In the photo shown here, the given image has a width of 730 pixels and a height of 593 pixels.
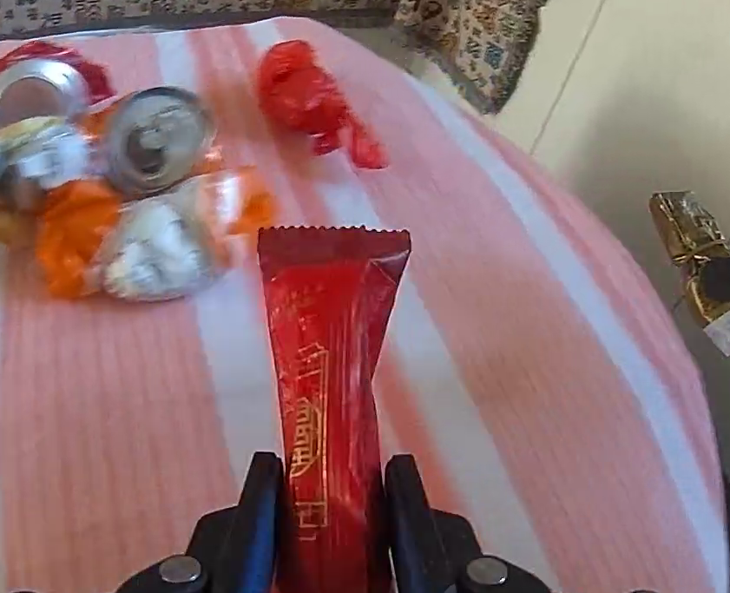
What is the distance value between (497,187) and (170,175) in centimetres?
19.0

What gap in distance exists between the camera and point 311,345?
107 millimetres

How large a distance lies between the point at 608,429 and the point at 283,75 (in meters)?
0.27

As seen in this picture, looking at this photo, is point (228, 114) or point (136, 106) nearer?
point (136, 106)

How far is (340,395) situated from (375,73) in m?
0.33

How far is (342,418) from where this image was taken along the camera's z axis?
0.10m

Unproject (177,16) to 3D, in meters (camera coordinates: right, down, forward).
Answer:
(-0.355, -0.549, 0.882)

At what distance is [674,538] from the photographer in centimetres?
19.5

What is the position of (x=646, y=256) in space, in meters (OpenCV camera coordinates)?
(0.481, -0.070, 0.812)

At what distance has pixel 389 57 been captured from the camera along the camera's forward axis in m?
1.10

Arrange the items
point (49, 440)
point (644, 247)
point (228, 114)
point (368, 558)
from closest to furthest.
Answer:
point (368, 558) < point (49, 440) < point (228, 114) < point (644, 247)

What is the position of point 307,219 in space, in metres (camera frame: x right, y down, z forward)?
(-0.029, -0.040, 0.270)

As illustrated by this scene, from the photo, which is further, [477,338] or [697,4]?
[697,4]

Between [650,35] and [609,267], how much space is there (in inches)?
25.37

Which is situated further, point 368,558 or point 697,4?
point 697,4

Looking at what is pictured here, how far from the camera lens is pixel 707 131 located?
25.58 inches

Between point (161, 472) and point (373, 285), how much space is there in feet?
0.37

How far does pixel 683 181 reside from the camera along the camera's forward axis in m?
0.71

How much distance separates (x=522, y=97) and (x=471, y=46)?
15.3 centimetres

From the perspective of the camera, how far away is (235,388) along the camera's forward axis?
19.7cm

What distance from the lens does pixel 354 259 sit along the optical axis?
0.11 m

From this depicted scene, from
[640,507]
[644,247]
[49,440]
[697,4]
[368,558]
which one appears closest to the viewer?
[368,558]

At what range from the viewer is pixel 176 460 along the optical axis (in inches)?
6.76
